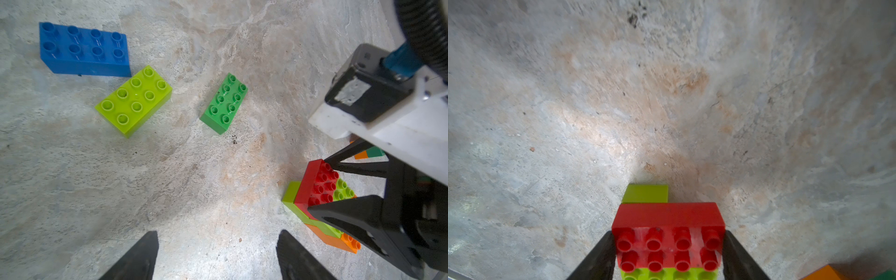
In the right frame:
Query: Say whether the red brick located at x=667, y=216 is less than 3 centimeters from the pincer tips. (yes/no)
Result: Yes.
